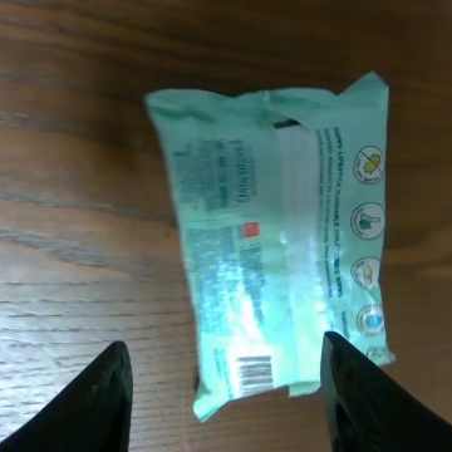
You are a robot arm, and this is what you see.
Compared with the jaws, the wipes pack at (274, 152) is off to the right.
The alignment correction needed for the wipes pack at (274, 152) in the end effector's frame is 0.02 meters to the right and 0.04 meters up.
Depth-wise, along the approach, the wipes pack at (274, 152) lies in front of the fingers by 0.04 meters.
